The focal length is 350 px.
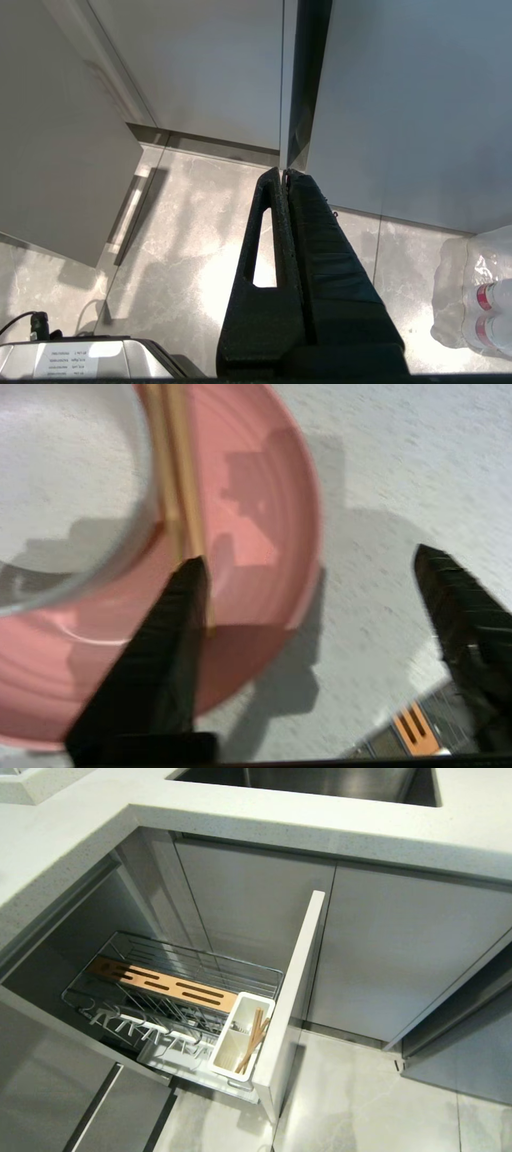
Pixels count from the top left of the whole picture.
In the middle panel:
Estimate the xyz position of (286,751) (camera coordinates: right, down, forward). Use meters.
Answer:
(0.015, 0.089, 0.173)

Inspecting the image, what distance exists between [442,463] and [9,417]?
0.235 m

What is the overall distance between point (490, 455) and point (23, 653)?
11.03 inches

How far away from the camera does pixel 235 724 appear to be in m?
0.173

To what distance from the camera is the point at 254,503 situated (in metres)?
0.180

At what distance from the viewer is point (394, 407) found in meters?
0.202

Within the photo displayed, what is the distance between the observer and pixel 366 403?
0.201 meters

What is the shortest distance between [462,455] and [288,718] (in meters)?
0.185

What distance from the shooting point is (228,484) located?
182mm

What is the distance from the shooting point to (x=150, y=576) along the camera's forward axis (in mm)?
178

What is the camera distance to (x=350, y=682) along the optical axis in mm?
179

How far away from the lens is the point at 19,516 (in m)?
0.179

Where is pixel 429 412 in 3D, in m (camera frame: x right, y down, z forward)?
(0.105, -0.100, 0.204)

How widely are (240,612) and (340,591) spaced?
0.055 m
